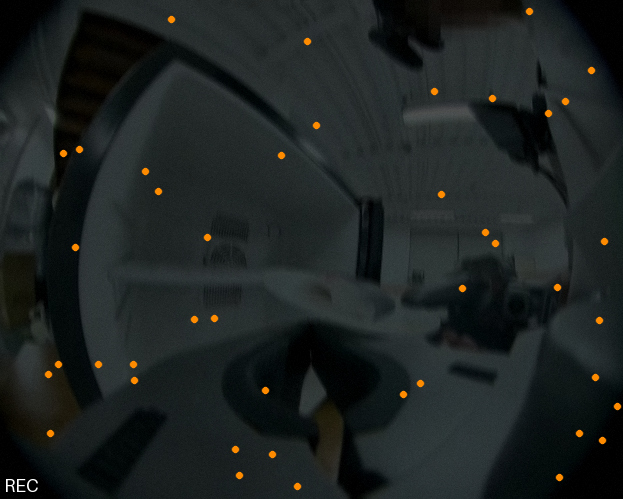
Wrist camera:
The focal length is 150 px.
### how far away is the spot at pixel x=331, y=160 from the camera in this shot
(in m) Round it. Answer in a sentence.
The image puts the spot at pixel x=331, y=160 at a depth of 2.8 m.

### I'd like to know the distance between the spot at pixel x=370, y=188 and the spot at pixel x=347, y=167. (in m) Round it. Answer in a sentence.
The direct distance between the spot at pixel x=370, y=188 and the spot at pixel x=347, y=167 works out to 1.4 m.

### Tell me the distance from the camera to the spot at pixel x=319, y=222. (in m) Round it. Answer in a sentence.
The camera sees the spot at pixel x=319, y=222 at a depth of 0.4 m.

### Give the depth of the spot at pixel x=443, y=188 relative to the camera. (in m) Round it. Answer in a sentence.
Relative to the camera, the spot at pixel x=443, y=188 sits at a depth of 3.3 m.

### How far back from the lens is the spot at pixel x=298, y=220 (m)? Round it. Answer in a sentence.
Measured from the camera, the spot at pixel x=298, y=220 is 0.4 m away.

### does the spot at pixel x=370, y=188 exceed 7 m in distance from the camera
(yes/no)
no

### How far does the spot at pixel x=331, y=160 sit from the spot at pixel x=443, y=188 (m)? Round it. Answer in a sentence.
The spot at pixel x=331, y=160 lies at a distance from the spot at pixel x=443, y=188 of about 3.2 m.

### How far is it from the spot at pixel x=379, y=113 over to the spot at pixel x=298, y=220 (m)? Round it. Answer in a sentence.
The segment joining the spot at pixel x=379, y=113 and the spot at pixel x=298, y=220 has a length of 2.6 m.

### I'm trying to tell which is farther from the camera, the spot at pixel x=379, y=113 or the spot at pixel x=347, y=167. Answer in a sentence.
Of the pair the spot at pixel x=379, y=113 and the spot at pixel x=347, y=167, the one farther out is the spot at pixel x=347, y=167.

